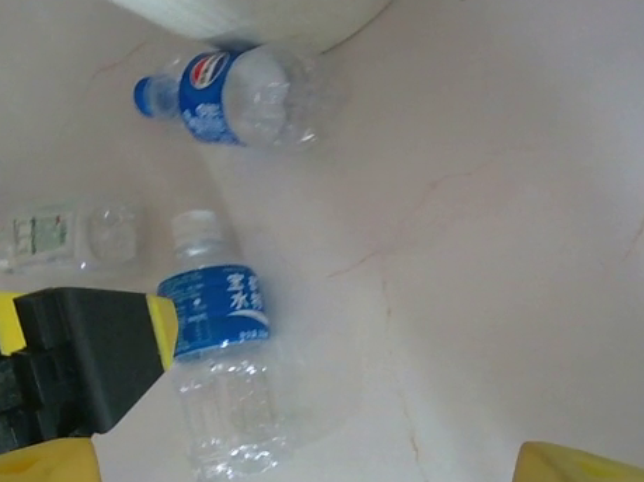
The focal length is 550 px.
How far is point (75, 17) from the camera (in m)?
0.487
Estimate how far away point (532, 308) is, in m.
0.276
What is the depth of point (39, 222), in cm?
39.0
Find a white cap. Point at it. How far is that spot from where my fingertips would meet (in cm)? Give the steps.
Where the fingertips would meet: at (306, 467), depth ≈ 9.4 cm
White cap: at (197, 227), depth ≈ 33.7 cm
Ahead = object depth − fingertip depth = 33.7 − 9.4 = 24.3 cm
Right of the fingertips ≈ -6.4 cm
Down from the fingertips ≈ -6.0 cm
Straight-line distance = √(ahead² + right² + down²) = √(24.3² + (-6.4)² + (-6.0)²) = 25.8 cm
